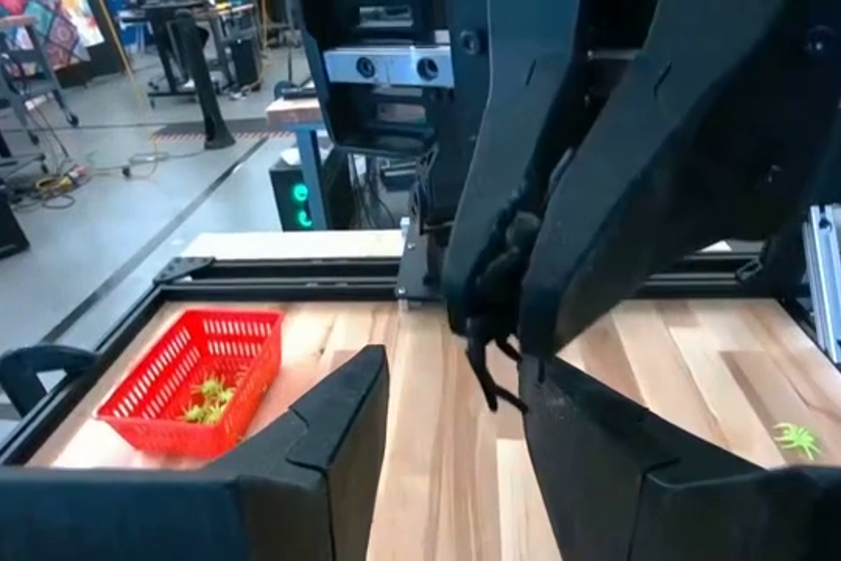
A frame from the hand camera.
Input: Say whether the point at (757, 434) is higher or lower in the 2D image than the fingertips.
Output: Lower.
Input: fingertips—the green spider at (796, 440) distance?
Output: Roughly 43.0 centimeters.
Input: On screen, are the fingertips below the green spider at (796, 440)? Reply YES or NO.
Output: NO.
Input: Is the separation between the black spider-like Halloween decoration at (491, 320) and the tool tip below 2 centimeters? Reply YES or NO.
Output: NO
